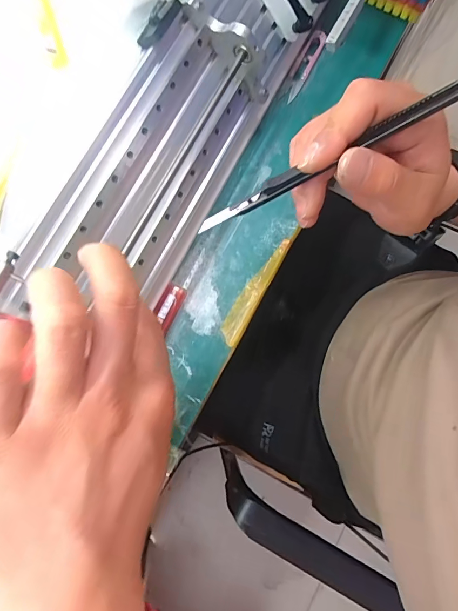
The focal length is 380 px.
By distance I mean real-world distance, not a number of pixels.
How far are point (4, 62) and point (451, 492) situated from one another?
1.516 ft

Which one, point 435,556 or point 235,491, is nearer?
point 435,556

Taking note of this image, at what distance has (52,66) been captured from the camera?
302mm

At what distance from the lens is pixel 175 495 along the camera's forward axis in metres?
1.076

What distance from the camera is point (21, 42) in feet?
0.995

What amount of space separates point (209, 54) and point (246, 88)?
1.89 inches

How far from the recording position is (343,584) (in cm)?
48.2

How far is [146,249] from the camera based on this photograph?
35.7 cm

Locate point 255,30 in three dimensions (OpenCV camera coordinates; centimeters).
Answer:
(3.0, -30.6, 39.5)

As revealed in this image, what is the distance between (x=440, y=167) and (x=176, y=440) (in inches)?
13.54

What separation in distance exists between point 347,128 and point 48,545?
0.227m

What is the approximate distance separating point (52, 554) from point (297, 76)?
47.9cm

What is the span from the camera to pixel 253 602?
3.554ft

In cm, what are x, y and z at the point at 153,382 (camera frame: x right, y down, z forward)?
(-3.6, 3.5, 19.3)

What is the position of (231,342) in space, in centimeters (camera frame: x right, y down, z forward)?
(0.5, 3.6, 41.7)

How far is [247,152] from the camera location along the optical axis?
1.417 feet

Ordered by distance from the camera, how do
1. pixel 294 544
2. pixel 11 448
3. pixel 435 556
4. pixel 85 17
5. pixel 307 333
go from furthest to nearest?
pixel 307 333 > pixel 294 544 > pixel 85 17 > pixel 435 556 > pixel 11 448

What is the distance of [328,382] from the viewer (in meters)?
0.468

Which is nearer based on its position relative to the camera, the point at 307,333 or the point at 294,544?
the point at 294,544

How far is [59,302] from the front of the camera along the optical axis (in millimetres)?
155

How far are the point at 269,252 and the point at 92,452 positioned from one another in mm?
298

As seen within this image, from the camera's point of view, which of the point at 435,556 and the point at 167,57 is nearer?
the point at 435,556

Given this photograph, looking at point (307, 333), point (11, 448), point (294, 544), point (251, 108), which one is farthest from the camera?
point (307, 333)
